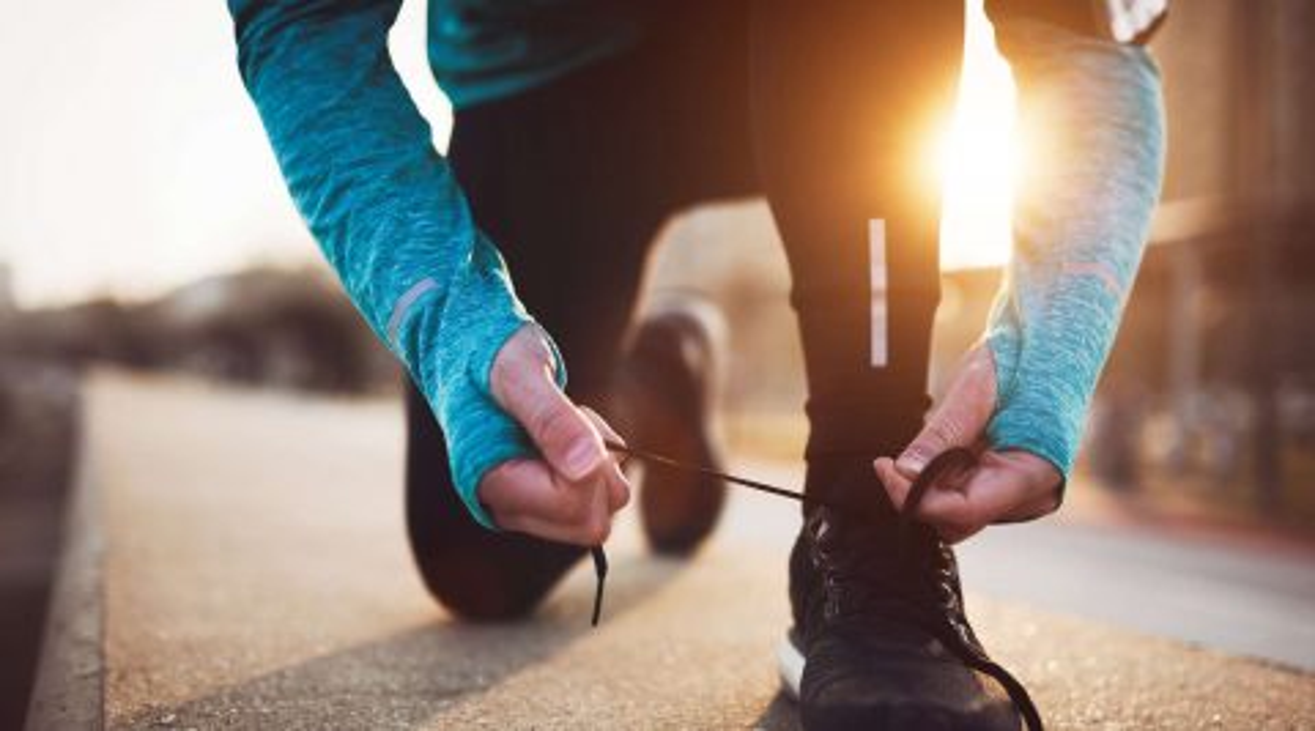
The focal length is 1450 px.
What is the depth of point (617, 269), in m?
1.143
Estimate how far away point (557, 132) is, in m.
1.104
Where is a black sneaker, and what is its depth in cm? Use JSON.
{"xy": [675, 422], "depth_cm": 132.4}
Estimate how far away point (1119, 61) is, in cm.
75.4
